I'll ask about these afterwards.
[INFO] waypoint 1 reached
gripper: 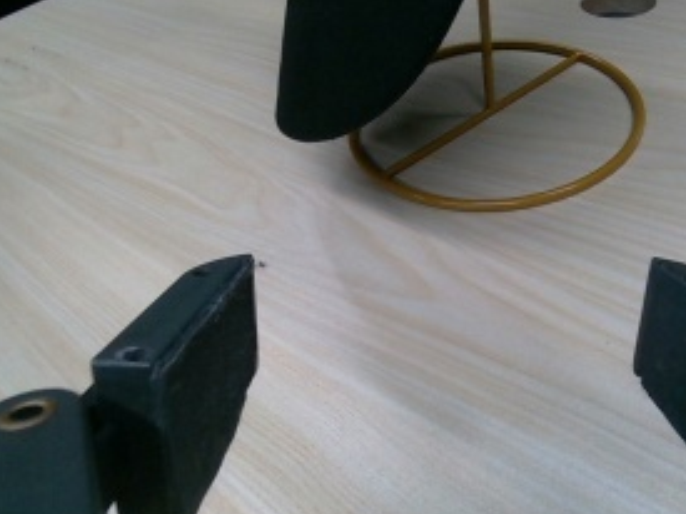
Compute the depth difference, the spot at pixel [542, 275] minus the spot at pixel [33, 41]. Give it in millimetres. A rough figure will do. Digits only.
-314

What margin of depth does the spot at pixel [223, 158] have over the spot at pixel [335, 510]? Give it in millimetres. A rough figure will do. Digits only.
150

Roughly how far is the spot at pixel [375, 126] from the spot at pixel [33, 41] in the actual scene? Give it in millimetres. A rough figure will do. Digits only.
395

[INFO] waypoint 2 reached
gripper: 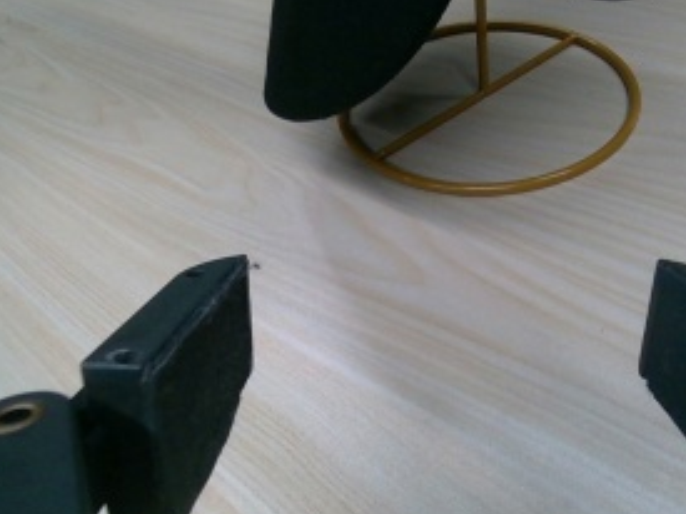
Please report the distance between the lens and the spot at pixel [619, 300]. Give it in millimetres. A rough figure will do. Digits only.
192

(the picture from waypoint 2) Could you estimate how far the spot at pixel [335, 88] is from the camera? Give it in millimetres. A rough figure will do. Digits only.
183

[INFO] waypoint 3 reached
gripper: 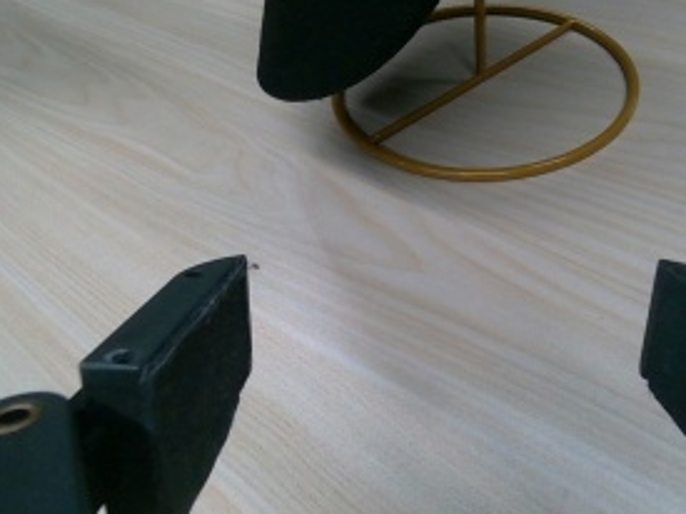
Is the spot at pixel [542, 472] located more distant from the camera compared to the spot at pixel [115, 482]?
yes

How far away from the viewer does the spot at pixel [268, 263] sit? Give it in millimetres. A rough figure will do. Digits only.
228

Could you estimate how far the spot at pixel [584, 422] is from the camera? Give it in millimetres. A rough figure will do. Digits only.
162

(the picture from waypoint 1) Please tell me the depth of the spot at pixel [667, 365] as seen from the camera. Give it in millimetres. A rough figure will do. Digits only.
86

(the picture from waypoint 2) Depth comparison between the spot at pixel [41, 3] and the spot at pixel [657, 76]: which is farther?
spot at pixel [41, 3]

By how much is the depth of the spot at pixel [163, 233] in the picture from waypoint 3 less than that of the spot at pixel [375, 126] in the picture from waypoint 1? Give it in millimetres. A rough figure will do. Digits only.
63

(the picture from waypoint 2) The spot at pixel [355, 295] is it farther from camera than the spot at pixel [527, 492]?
yes

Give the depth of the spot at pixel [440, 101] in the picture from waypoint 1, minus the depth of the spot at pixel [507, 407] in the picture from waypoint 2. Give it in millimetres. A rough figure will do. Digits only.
140

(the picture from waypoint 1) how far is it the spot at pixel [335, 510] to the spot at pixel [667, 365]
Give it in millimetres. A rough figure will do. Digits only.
120

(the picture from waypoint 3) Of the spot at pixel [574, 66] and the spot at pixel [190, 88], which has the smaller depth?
spot at pixel [574, 66]

